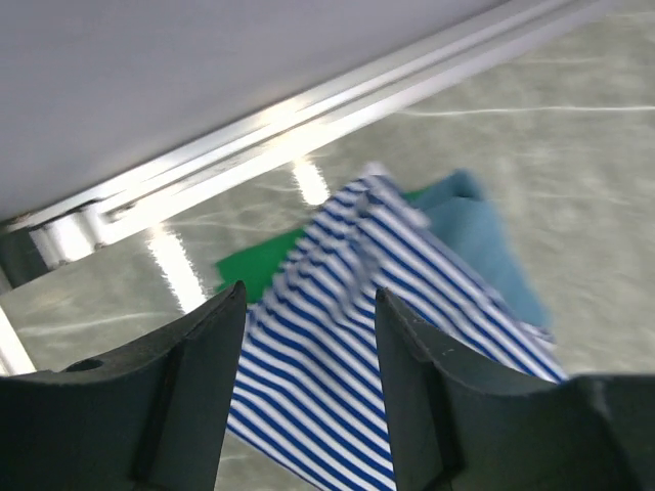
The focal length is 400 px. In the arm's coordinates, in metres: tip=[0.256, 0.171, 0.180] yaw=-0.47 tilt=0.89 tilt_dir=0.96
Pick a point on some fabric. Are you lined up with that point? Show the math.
Fabric: at (308, 406)
Spot straight below the gripper: (285, 272)
Error right in the image ≈ 0.014 m
Error up in the image ≈ -0.085 m
Image right, in the arm's axes = (cos(yaw), sin(yaw)) = (cos(-0.47), sin(-0.47)) = (0.892, -0.453)
Image up, in the arm's axes = (-sin(yaw), cos(yaw)) = (0.453, 0.892)
Move = error right × image right + error up × image up = 0.014 × (0.892, -0.453) + (-0.085) × (0.453, 0.892) = (-0.026, -0.082) m
Goal = tip + move = (0.256, 0.171) + (-0.026, -0.082) = (0.230, 0.089) m
Length of the move = √((-0.026)² + (-0.082)²) = 0.086 m
Lined up (within 0.02 m)? 0.086 ≥ 0.02, so no
